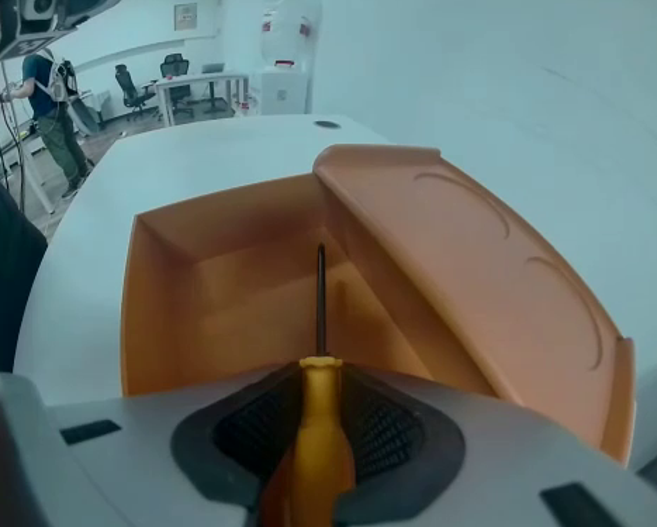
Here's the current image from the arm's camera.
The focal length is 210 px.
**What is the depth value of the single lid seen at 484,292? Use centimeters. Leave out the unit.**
9.2

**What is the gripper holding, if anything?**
A screwdriver

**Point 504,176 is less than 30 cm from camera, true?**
no

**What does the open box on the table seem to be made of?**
Plastic

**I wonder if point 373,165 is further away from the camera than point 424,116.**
no

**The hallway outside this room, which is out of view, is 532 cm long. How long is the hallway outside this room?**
532 cm

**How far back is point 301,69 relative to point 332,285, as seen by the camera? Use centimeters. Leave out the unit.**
76.8

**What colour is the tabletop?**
White

